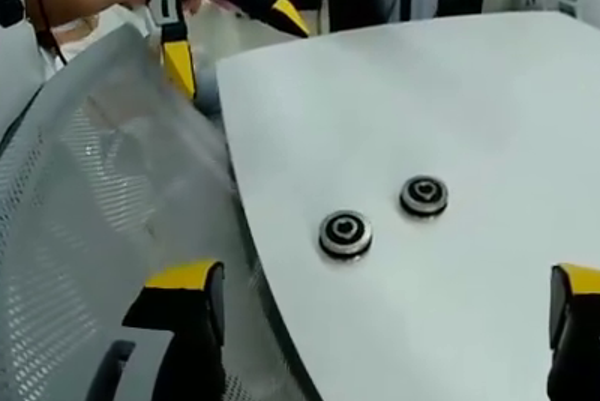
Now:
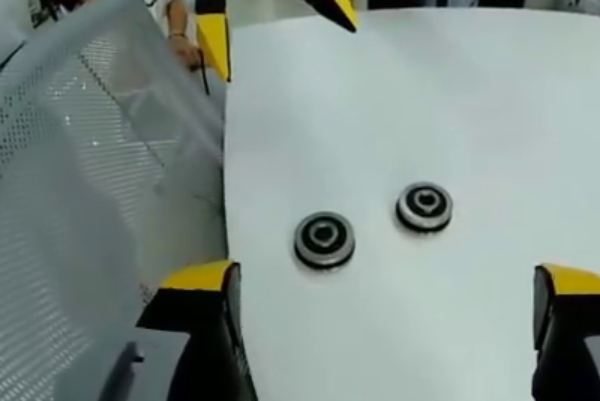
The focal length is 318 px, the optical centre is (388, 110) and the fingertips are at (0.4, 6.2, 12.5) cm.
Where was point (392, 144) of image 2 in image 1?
[385, 147]
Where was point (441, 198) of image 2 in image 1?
[437, 187]
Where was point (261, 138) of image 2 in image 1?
[266, 152]
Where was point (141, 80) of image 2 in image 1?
[149, 109]
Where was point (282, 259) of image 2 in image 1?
[309, 254]
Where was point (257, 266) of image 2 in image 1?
[287, 263]
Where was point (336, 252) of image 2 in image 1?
[357, 242]
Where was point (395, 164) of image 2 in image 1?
[390, 161]
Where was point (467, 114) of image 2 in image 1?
[446, 115]
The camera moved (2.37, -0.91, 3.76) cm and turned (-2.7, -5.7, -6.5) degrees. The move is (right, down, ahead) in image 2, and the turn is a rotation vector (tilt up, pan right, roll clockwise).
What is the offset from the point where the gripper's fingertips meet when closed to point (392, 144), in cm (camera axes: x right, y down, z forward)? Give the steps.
In image 1: (385, 147)
Lens distortion: small
Without the rotation = (385, 147) rotated by (2.7, 5.7, 6.5) degrees = (413, 133)
Parallax in x = 413 - 392 = 21 px
Pixels from centre = 413 - 388 = 25 px
Depth = (focal length · move right - pixels from centre · move ahead) / parallax = (318 · 2.37 - 25 · 3.76) / 21 = (753.66 - 94) / 21 = 659.66 / 21 = 31.4 cm
Right of the camera = (x - centre x) · depth / focal length = (392 - 388) · 31.4 / 318 = 0.4 cm
Down from the camera = (y - centre y) · depth / focal length = (144 - 110) · 31.4 / 318 = 3.4 cm
Offset = (right, down, depth) - fingertips = (0.4, 3.4, 31.4) - (0.4, 6.2, 12.5) = (0.0, -2.8, 18.9) cm
Would the fingertips close on that exact spot? no
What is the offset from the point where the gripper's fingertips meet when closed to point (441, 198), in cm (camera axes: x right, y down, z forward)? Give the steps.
In image 1: (437, 187)
Lens distortion: small
Without the rotation = (437, 187) rotated by (2.7, 5.7, 6.5) degrees = (461, 180)
Parallax in x = 461 - 441 = 20 px
Pixels from centre = 461 - 388 = 73 px
Depth = (focal length · move right - pixels from centre · move ahead) / parallax = (318 · 2.37 - 73 · 3.76) / 20 = (753.66 - 274.48) / 20 = 479.18 / 20 = 24.0 cm
Right of the camera ≈ 4.2 cm
Down from the camera ≈ 7.0 cm
Offset = (right, down, depth) - fingertips = (4.2, 7.0, 24.0) - (0.4, 6.2, 12.5) = (3.8, 0.8, 11.5) cm
Would the fingertips close on that exact spot? no
